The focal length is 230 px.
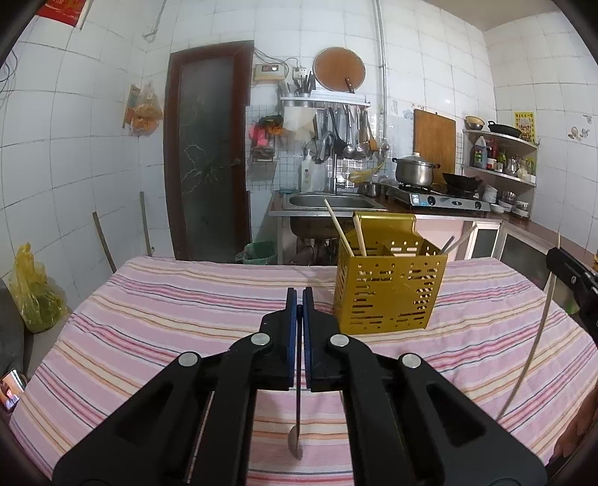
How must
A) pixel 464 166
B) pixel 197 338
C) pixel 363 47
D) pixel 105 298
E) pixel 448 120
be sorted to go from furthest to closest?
pixel 464 166 → pixel 448 120 → pixel 363 47 → pixel 105 298 → pixel 197 338

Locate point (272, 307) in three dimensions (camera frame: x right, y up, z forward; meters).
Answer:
(-0.044, -0.116, 0.373)

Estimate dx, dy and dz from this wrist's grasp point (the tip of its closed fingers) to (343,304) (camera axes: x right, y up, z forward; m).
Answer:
(0.061, -0.056, 0.173)

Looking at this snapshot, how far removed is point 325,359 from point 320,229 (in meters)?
1.092

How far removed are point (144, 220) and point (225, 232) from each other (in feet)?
2.275

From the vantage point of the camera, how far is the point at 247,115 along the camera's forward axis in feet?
4.505

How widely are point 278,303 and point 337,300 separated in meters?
0.104

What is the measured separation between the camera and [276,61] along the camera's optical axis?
123.9 cm

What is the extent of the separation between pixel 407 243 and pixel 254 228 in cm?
139.3

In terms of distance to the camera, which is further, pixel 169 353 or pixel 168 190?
pixel 168 190

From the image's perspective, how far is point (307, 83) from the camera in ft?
4.220

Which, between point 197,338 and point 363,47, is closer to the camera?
point 197,338

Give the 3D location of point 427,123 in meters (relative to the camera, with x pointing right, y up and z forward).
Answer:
(0.994, 0.889, 1.430)

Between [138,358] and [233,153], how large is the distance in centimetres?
146.9

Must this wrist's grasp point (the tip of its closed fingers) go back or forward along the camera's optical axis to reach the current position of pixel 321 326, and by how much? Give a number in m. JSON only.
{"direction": "back", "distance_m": 0.047}

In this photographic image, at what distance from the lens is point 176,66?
1186 millimetres

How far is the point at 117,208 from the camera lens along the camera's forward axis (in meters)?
1.196

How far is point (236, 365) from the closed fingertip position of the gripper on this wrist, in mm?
74

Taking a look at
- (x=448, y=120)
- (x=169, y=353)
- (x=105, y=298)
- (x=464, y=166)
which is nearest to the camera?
(x=169, y=353)

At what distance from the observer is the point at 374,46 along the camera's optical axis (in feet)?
4.002

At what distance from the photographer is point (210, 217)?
1.628 metres

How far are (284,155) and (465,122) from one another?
5.307 ft

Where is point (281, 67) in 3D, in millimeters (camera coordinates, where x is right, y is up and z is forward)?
(-115, 1150, 1245)

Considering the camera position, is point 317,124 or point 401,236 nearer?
point 401,236

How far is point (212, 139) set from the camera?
143.5 centimetres

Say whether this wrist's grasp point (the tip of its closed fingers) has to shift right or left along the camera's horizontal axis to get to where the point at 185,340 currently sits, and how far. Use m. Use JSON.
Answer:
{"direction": "left", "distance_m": 0.163}

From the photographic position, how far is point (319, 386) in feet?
0.199
